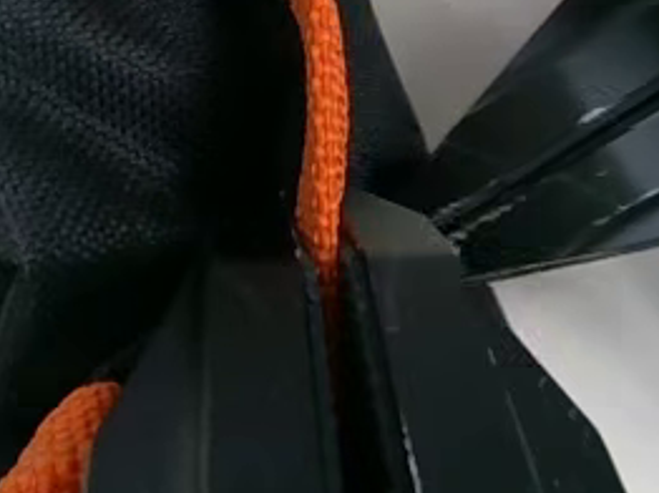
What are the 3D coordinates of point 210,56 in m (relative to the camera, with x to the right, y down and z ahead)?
(-0.013, -0.020, 0.102)

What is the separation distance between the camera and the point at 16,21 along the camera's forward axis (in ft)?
0.31

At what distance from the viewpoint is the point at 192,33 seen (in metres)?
0.10

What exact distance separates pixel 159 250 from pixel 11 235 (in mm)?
14

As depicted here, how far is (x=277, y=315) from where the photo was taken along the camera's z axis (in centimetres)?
7.3

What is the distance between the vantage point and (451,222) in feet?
0.37

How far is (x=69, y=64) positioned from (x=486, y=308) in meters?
0.05

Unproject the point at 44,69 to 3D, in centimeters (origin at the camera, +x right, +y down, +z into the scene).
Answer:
(-2.8, -1.8, 9.5)

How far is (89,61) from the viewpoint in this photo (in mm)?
97

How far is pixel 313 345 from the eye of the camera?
0.232 ft

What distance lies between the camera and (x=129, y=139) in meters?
0.10

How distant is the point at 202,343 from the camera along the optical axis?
7.0 cm

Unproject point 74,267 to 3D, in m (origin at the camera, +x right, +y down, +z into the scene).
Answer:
(-0.024, 0.002, 0.093)

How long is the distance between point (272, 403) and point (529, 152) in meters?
0.06

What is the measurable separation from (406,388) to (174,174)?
0.04 m

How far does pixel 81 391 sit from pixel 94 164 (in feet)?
0.08

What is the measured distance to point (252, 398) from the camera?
6.6 cm

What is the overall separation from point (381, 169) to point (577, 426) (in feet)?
0.16
